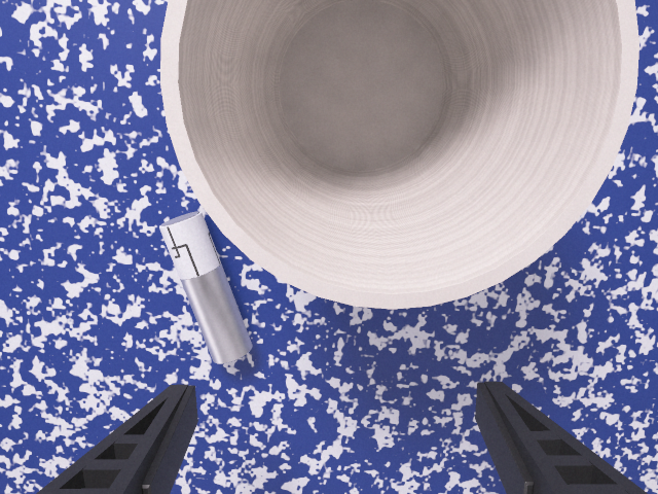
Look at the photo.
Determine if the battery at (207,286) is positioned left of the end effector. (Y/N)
Y.
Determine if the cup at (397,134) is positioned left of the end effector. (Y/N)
N.
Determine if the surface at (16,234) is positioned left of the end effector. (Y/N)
Y.
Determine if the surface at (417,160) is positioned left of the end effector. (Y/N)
N.
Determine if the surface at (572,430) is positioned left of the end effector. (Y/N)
N.
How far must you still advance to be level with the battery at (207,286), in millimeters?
Around 42 millimeters to go.
